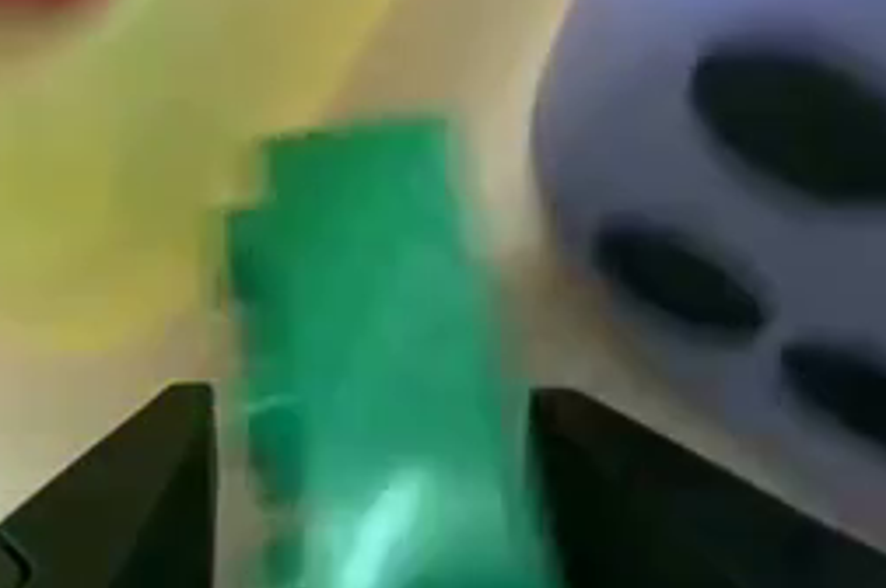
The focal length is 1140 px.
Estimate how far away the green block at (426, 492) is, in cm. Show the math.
True size ≈ 2.2 cm
Endpoints: (263, 510), (534, 481)
Size in pixels = √((534 - 263)² + (510 - 481)²) = 273 px
Depth = focal length × true size / size in pixels = 1140 × 2.2 / 273 = 9.2 cm
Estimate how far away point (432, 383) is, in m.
0.094
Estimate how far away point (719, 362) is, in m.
0.112
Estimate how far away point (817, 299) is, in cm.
9.2
